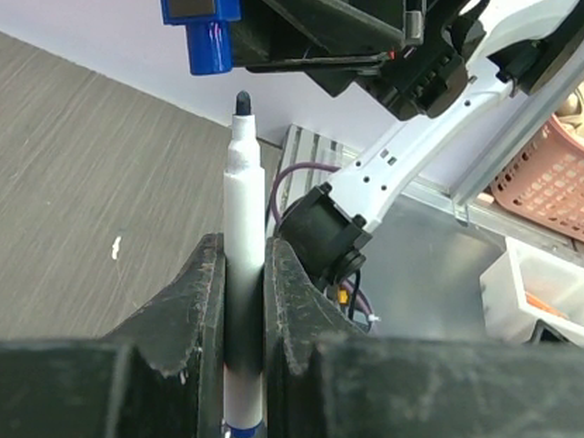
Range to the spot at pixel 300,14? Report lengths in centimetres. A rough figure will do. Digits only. 13
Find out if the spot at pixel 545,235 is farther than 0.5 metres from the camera yep
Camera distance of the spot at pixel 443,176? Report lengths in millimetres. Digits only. 897
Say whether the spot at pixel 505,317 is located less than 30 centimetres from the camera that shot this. nope
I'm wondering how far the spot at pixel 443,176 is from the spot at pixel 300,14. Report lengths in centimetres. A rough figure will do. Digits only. 80
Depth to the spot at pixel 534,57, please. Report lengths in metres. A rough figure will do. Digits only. 0.49
